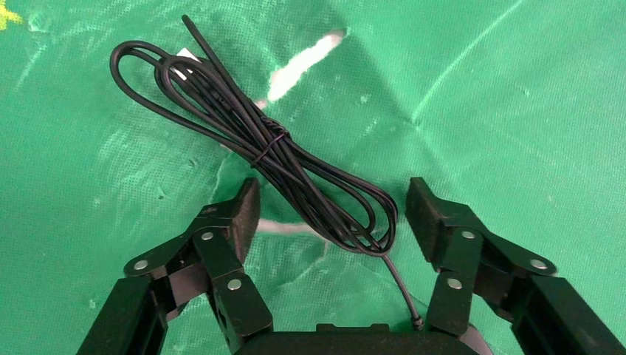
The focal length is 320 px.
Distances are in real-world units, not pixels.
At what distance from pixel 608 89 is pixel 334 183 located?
0.12 m

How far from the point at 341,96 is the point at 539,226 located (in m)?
0.10

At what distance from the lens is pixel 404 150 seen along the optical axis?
13.5 centimetres

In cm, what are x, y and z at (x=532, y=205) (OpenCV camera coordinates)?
(9.5, 1.1, 14.0)

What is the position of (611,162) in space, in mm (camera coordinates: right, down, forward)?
(130, -8, 140)

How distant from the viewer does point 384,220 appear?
137mm

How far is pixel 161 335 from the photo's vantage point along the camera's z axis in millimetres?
93

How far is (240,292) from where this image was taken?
3.31 inches

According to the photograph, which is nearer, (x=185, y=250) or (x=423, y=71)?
(x=185, y=250)

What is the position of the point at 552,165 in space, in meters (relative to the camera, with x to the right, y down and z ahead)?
(0.103, -0.007, 0.139)

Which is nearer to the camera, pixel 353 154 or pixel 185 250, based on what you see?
pixel 185 250

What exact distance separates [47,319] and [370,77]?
0.540 ft

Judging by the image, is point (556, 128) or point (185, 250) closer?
point (185, 250)

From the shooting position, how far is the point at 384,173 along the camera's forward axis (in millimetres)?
135

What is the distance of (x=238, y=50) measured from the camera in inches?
5.13

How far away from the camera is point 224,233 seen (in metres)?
0.11

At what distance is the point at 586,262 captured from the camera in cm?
14.3

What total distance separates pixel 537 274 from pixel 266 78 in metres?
0.12

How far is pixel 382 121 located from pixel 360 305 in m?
0.08

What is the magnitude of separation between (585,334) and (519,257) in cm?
2.8

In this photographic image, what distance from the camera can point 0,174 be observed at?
0.413 feet
